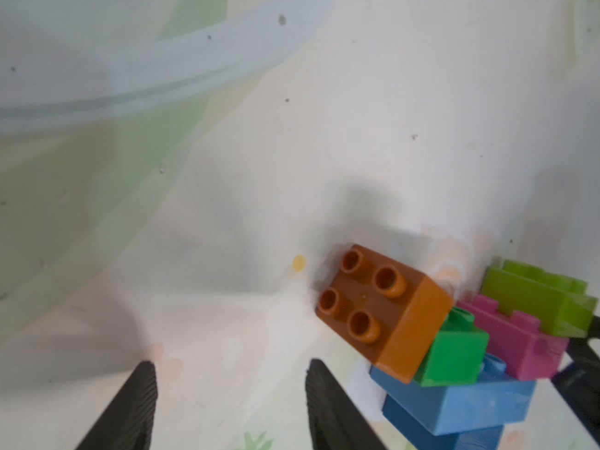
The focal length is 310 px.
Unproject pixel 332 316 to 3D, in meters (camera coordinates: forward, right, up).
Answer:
(0.125, 0.010, -0.032)

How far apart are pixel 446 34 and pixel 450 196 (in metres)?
0.07

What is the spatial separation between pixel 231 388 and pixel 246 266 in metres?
0.05

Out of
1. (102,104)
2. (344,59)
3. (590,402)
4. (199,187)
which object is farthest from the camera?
(590,402)

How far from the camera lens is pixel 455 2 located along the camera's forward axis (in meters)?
0.14

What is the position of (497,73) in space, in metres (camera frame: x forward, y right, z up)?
(0.167, 0.090, 0.068)

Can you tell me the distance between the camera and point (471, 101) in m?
0.16

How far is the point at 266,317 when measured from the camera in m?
0.12

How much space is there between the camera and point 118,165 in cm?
8.2

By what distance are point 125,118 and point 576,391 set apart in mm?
197

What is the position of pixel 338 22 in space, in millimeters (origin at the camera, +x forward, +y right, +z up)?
(112, 12, 68)

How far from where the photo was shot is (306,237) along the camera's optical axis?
0.13m

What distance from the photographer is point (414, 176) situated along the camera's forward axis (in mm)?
151

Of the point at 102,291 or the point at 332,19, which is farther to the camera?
the point at 332,19

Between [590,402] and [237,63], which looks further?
[590,402]

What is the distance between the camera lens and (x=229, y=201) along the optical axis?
104mm

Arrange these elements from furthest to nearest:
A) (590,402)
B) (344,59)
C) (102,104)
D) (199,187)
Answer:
(590,402)
(344,59)
(199,187)
(102,104)

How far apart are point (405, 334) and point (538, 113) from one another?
0.15 meters

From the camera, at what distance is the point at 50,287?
3.09 inches

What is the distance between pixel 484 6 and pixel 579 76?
9.1 centimetres

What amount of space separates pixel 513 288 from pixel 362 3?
0.15 metres

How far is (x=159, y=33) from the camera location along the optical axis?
80mm
